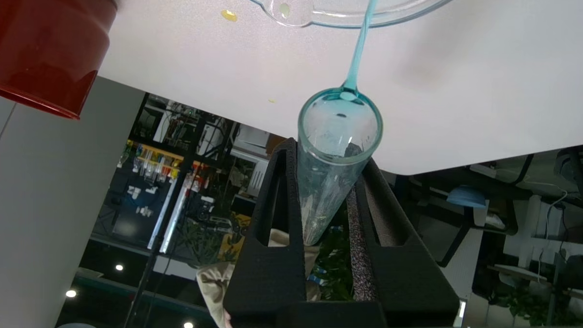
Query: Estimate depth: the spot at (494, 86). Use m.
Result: ~0.18 meters
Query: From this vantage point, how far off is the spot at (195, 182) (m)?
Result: ~2.16 meters
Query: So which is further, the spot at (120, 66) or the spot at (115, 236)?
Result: the spot at (115, 236)
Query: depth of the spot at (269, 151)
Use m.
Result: ~2.62 meters
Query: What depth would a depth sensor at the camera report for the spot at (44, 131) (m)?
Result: ~0.55 meters
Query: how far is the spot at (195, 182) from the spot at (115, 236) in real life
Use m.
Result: ~2.70 meters
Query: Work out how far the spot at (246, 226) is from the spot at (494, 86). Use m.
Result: ~2.70 meters
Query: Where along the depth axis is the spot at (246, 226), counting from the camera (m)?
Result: ~2.77 meters
